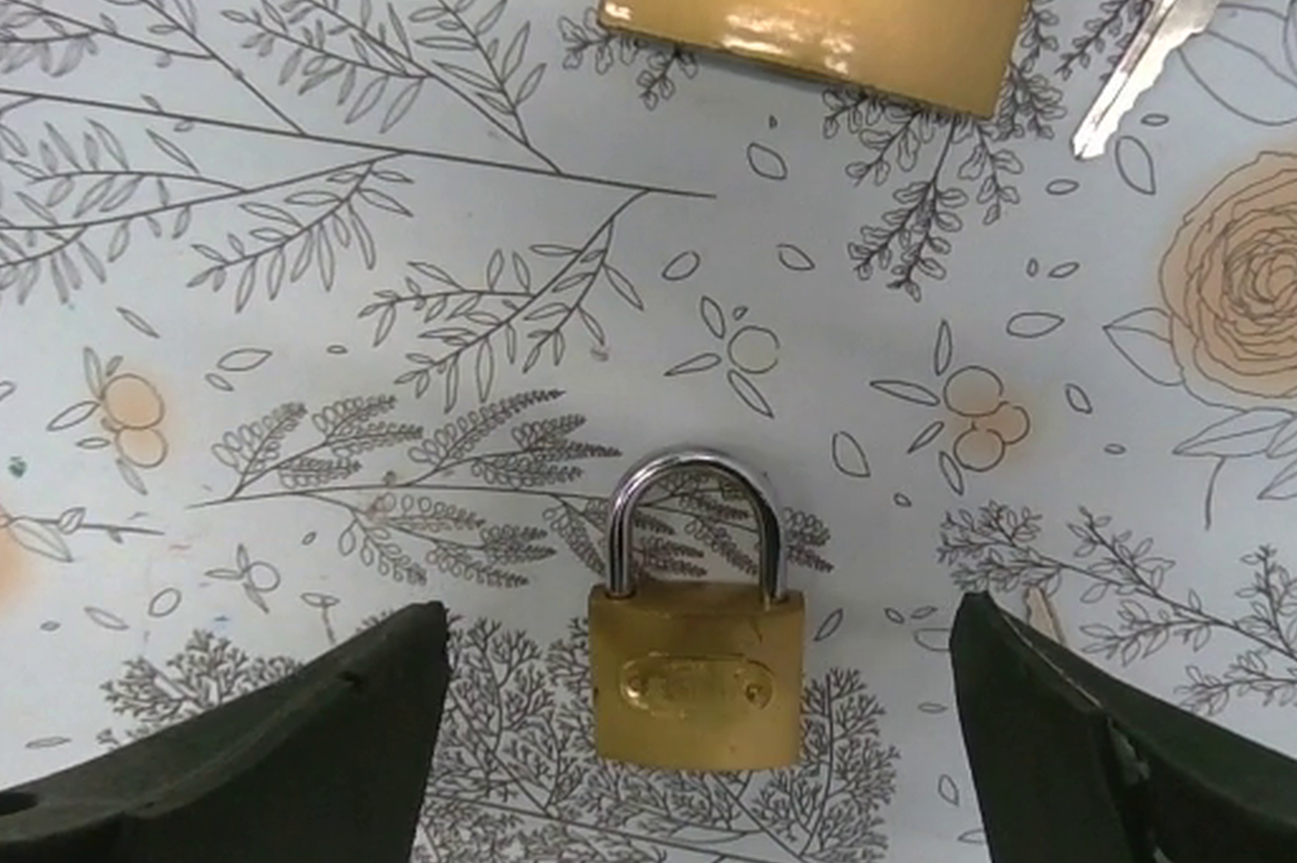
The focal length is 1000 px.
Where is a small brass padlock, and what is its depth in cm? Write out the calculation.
Position in the image: (695, 657)
Edges: (696, 450), (696, 768)
Apparent span = 768 - 450 = 318 px
True span ~ 5.5 cm
Depth = focal length * true span / apparent span = 1000 * 5.5 / 318 = 17.3 cm
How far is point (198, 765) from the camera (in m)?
0.086
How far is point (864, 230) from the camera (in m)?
0.155
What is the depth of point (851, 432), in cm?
16.6
